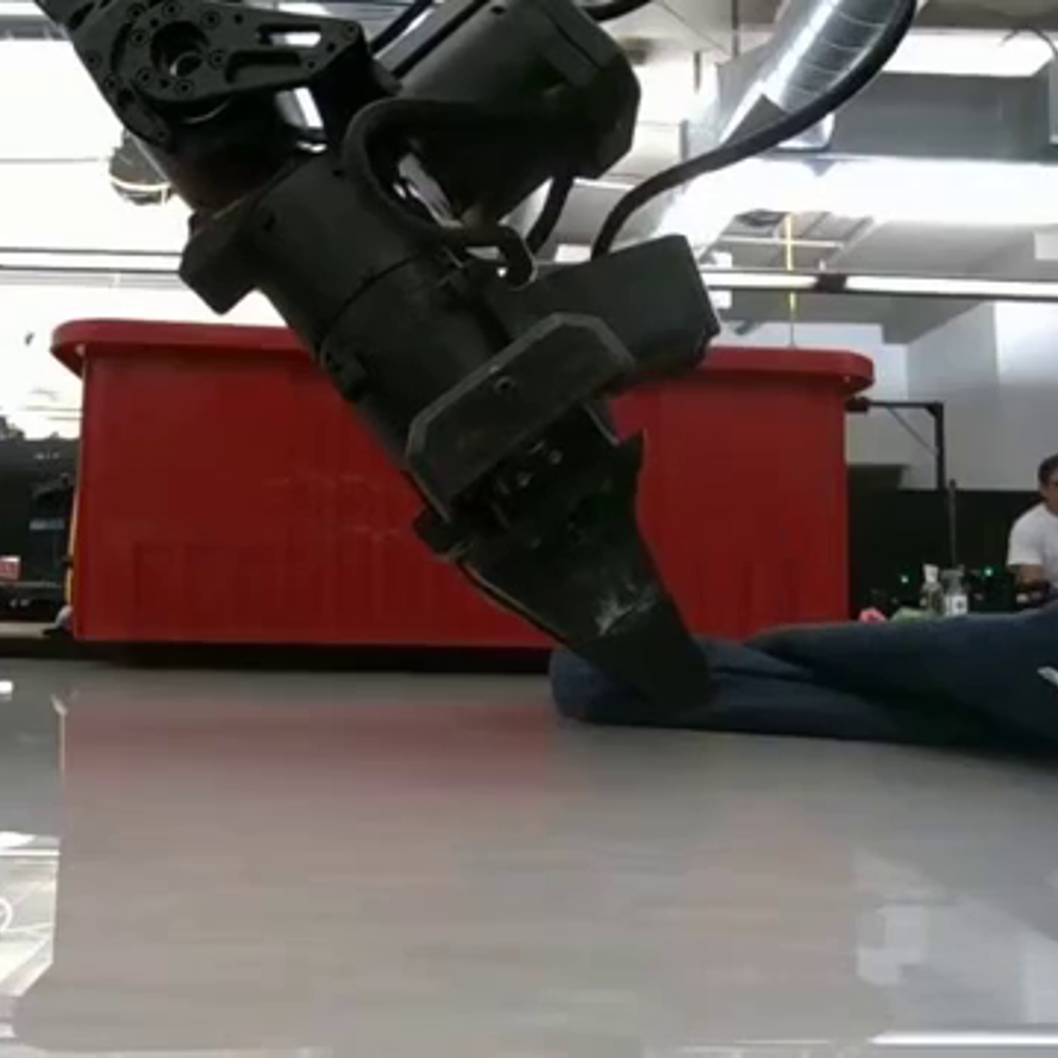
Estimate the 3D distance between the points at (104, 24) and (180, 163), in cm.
5.0
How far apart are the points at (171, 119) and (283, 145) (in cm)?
3.8
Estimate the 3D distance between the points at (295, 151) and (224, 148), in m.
0.04
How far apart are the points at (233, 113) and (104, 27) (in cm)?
5.2
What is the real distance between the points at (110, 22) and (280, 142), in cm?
6.5
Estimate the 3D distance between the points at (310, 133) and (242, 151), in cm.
4.7
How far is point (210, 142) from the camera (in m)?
0.31
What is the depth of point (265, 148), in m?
0.32
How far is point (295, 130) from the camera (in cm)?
33.1
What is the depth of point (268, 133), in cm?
31.5
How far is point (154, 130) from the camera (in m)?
0.30
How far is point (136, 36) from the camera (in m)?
0.31
